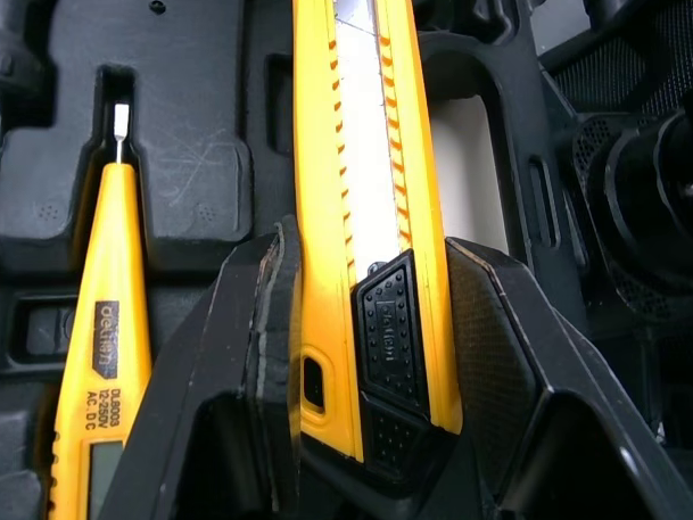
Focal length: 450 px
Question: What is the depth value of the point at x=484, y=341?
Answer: 7.4 centimeters

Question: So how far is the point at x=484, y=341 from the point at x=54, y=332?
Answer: 8.3 centimeters

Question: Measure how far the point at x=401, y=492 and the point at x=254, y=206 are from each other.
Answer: 6.7 centimeters

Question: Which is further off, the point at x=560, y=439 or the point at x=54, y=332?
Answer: The point at x=54, y=332

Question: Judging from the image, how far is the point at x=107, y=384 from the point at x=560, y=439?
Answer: 7.8 centimeters

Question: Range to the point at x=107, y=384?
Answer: 8.3 centimeters

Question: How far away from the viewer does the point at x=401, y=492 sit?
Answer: 8.6 centimeters

